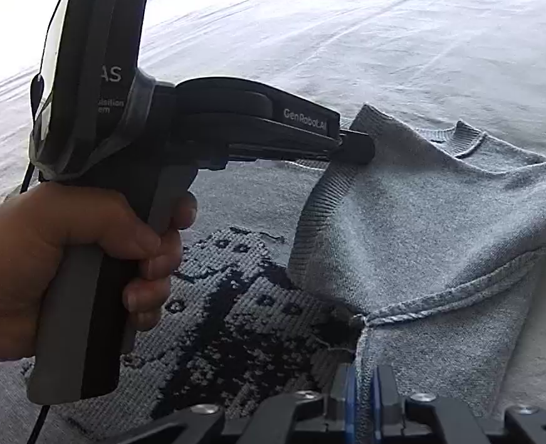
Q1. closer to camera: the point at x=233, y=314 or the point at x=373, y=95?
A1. The point at x=233, y=314.

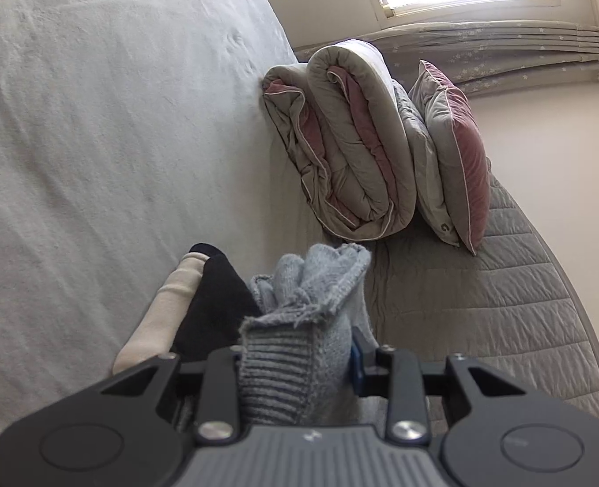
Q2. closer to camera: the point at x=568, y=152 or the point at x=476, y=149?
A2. The point at x=476, y=149.

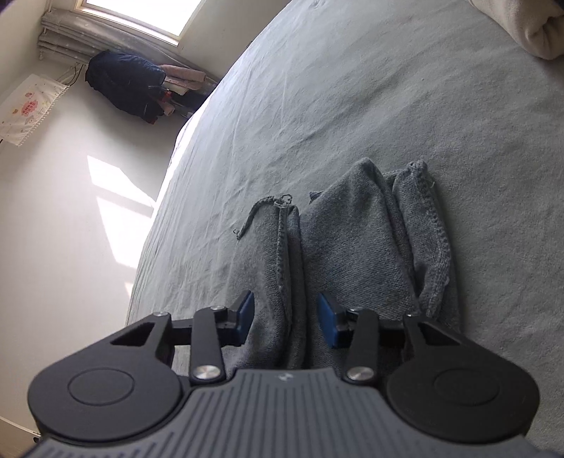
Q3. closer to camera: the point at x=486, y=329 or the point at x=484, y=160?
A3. The point at x=486, y=329.

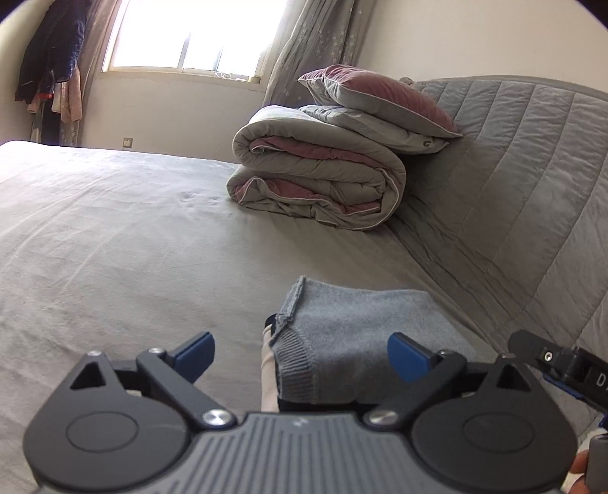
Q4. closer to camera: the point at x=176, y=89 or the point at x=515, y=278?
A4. The point at x=515, y=278.

